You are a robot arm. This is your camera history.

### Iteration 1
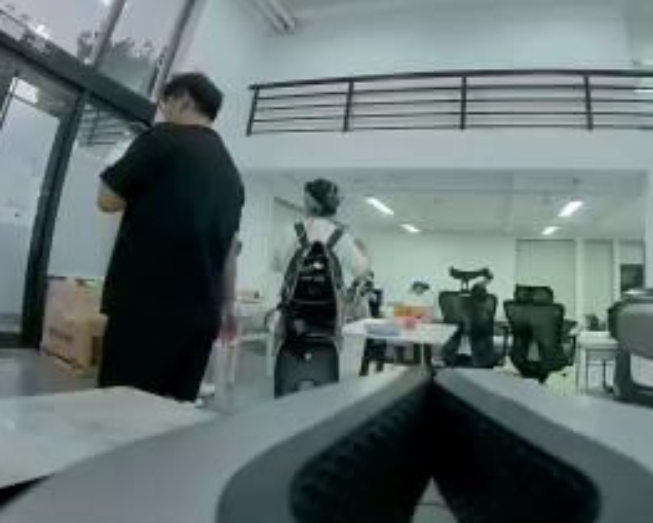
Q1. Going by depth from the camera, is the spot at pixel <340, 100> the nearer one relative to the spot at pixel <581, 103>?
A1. No.

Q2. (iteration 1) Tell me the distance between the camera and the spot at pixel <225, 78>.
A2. The depth is 488 centimeters.


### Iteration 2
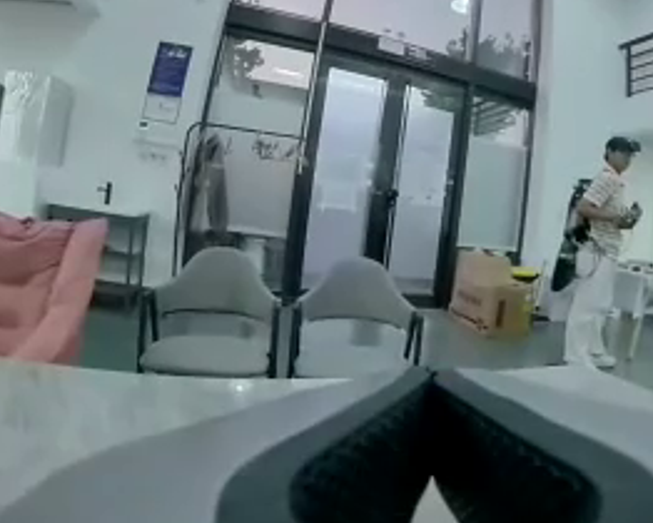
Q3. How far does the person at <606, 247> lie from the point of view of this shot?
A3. 223 centimeters from the camera.

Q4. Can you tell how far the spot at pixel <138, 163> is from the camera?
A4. The depth is 302 centimeters.

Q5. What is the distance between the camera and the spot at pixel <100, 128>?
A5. The depth is 290 centimeters.

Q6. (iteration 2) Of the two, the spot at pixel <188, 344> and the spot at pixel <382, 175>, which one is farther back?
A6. Farther: the spot at pixel <382, 175>


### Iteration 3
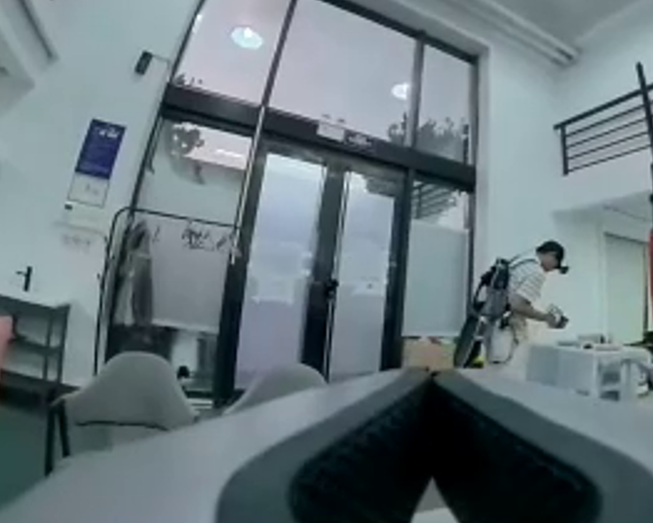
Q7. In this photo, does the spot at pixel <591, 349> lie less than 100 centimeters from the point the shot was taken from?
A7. No.

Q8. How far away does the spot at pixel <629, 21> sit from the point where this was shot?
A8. Maybe 321 centimeters.

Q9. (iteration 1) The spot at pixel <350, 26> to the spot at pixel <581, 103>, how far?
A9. About 346 centimeters apart.

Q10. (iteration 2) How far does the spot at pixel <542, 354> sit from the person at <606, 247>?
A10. 113 centimeters

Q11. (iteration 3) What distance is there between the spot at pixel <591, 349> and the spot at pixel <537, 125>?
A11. About 316 centimeters.

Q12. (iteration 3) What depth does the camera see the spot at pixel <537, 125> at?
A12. 431 centimeters from the camera.

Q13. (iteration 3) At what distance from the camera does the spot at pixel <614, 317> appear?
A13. That's 454 centimeters.

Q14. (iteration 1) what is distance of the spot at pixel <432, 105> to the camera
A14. Maybe 420 centimeters.

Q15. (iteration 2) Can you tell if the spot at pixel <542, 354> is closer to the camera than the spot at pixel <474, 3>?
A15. Yes.

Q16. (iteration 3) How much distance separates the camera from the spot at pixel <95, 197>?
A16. It's about 287 centimeters away.

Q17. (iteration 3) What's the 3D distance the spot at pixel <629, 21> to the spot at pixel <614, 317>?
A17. roughly 434 centimeters

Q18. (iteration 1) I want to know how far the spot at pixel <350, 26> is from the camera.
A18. Roughly 486 centimeters from the viewpoint.

